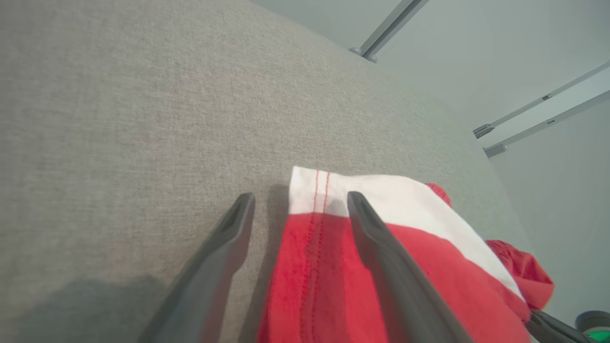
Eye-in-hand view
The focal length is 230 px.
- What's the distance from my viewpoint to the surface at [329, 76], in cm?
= 23.0
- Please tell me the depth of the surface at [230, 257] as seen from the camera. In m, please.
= 0.072
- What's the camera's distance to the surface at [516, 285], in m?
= 0.159
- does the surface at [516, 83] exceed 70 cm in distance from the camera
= Yes.
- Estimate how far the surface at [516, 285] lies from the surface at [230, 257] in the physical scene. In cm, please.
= 20.4
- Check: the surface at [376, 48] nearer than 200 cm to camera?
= Yes.
